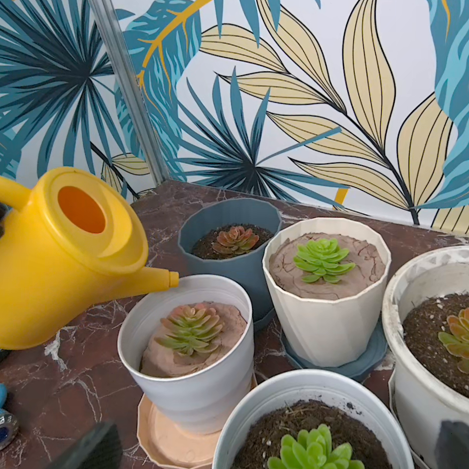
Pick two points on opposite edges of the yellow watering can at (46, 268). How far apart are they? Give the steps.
Physical span ≈ 10.9 cm
Edges: (9, 179), (69, 321)
Span in pixels = √((69 - 9)² + (321 - 179)²) = 154 px
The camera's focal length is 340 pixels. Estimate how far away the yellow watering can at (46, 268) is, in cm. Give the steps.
Distance = focal length · physical span / span in pixels = 340 · 10.9 / 154 = 24.1 cm
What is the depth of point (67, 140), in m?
0.720
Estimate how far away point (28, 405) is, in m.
0.424
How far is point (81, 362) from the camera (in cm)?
46.4
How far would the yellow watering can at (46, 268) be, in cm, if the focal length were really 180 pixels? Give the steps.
Distance = focal length · physical span / span in pixels = 180 · 10.9 / 154 = 12.7 cm
